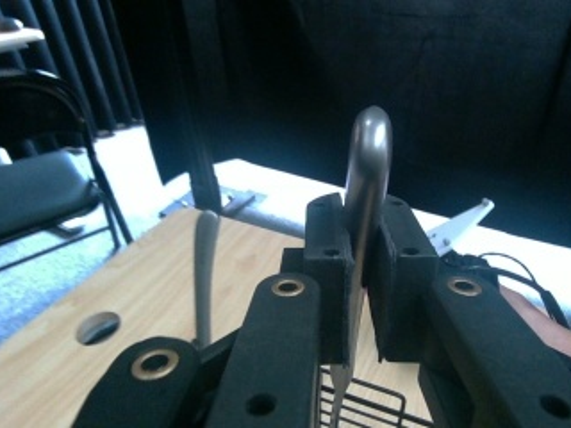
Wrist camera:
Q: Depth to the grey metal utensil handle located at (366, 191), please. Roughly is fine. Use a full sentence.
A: In this image, the depth of the grey metal utensil handle located at (366, 191) is roughly 8 centimetres.
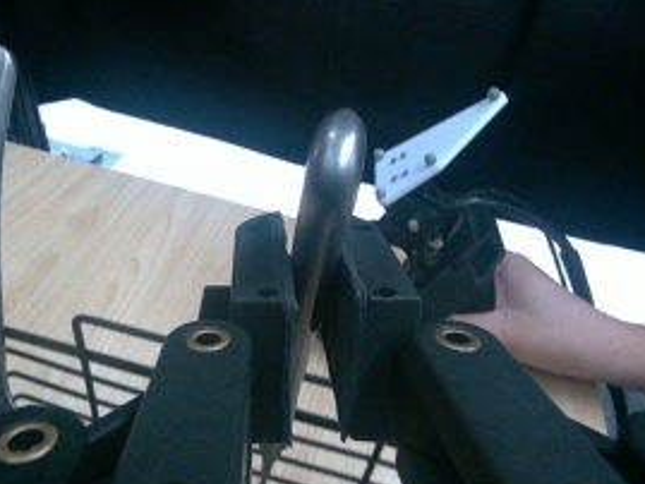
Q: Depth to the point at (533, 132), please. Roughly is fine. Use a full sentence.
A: In this image, the depth of the point at (533, 132) is roughly 114 centimetres.
